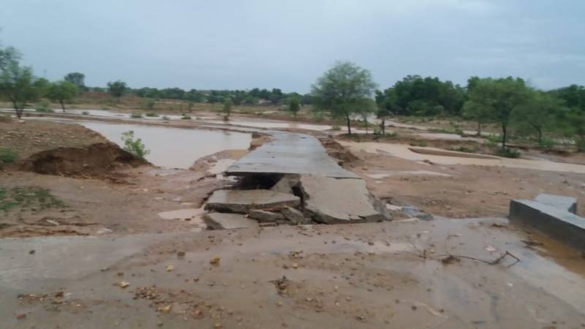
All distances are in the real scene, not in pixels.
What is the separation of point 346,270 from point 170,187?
5.55m

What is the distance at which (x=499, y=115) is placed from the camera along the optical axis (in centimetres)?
2548

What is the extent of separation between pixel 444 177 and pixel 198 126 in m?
24.2

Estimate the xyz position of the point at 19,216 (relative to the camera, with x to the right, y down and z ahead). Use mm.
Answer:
(-3519, 664, 5629)

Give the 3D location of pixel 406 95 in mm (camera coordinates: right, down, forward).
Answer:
(16367, -9946, 62875)

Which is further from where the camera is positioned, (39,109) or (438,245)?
(39,109)

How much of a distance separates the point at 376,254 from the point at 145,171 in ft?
25.4

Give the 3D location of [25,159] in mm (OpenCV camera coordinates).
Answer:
(-5158, -106, 8453)

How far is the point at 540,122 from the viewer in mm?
26141

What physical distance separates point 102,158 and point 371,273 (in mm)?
8125

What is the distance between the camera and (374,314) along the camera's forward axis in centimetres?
342

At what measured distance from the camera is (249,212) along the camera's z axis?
20.2ft

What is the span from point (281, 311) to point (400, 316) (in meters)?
0.94

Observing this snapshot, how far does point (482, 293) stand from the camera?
399 cm

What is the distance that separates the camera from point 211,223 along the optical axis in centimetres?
588

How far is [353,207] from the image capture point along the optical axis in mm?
6508

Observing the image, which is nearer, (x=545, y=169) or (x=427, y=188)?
(x=427, y=188)

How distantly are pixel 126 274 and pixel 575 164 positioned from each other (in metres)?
23.6

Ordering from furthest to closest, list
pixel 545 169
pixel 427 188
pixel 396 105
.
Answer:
pixel 396 105 > pixel 545 169 > pixel 427 188

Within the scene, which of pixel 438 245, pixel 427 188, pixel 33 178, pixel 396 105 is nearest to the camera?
pixel 438 245

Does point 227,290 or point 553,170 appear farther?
point 553,170

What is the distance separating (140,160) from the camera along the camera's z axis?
466 inches

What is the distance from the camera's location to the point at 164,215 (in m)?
6.69
